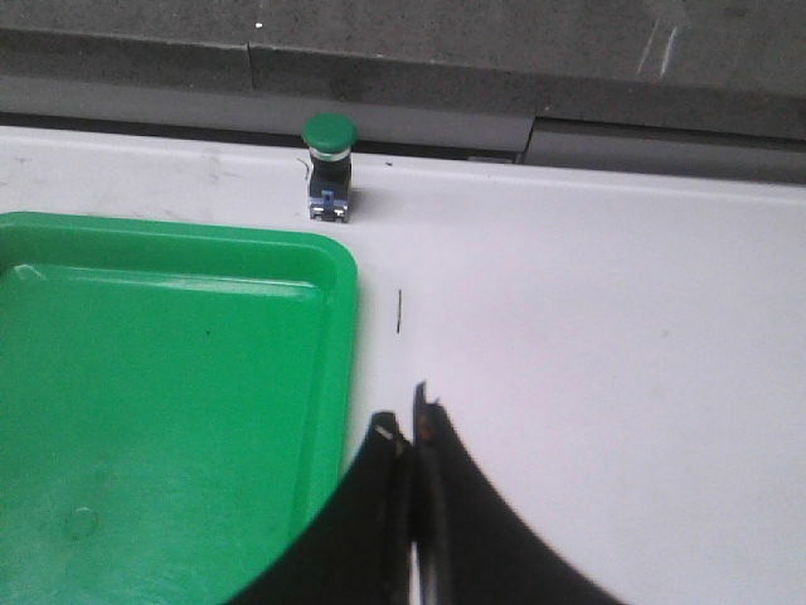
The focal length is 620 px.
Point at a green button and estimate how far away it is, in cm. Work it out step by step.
Location: (329, 132)
Endpoints: (302, 133), (357, 133)
Size in pixels = 357 - 302 = 55 px
Actual size ≈ 3.7 cm
Depth = focal length · actual size / size in pixels = 620 · 3.7 / 55 = 41.7 cm
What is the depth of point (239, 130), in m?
0.53
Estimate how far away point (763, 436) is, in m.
0.39
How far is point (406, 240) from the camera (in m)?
0.47
